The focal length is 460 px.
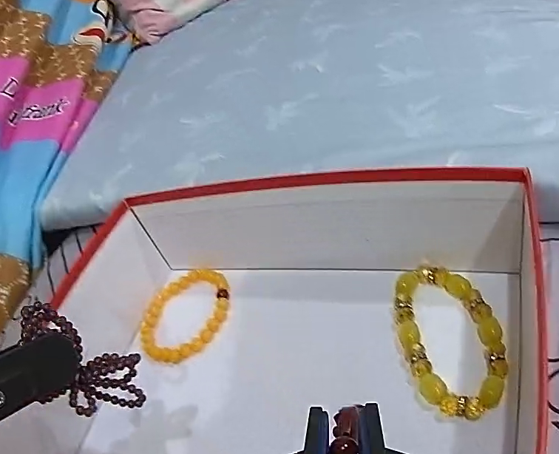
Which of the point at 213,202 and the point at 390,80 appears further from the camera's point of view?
the point at 390,80

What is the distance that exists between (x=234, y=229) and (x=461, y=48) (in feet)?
0.86

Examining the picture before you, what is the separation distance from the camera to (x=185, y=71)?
0.53m

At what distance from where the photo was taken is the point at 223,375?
0.23 m

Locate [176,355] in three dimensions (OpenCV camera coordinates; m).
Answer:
(-0.059, 0.070, 0.246)

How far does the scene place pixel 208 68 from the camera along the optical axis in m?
0.51

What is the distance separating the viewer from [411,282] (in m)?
0.23

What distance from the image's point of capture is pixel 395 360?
0.654 feet

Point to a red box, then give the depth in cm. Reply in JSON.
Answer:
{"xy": [536, 330], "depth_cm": 12.6}

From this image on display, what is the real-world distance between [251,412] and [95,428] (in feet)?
0.33

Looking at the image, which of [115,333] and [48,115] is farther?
[48,115]

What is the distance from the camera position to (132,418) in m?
0.23

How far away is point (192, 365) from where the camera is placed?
239 mm

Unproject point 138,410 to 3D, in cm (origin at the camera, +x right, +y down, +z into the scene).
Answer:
(-8.0, 9.7, 22.9)

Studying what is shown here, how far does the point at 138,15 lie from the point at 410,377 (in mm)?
794

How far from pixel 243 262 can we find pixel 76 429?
14.1cm

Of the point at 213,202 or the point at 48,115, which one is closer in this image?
the point at 213,202

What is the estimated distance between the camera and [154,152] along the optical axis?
38.1cm
